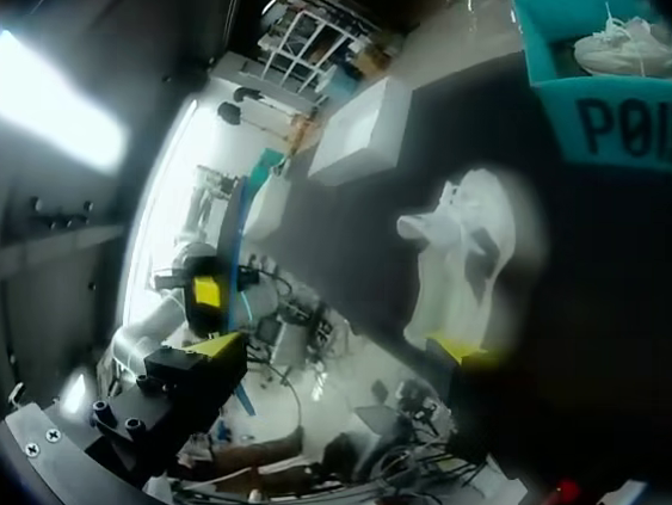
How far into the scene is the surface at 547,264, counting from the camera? Approximately 0.252 meters.
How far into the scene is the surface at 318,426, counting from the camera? Approximately 1.735 meters.
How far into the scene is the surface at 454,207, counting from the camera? Approximately 0.311 meters.
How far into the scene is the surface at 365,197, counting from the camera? Approximately 0.701 meters.
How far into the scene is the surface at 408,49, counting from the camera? Approximately 2.321 meters.
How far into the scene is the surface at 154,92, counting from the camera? Approximately 3.001 meters.
